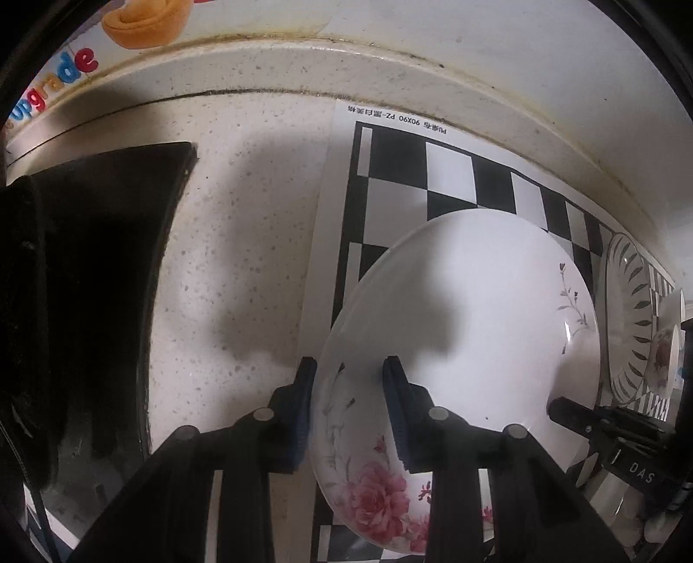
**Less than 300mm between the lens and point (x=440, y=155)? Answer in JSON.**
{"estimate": true}

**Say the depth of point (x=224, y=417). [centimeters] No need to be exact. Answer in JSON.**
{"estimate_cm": 12}

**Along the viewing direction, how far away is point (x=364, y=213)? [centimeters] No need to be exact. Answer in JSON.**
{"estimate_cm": 14}

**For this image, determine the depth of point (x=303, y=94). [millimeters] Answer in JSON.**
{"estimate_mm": 153}

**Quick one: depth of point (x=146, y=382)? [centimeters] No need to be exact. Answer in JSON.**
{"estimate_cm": 11}

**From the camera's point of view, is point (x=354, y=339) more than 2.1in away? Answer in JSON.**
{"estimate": true}

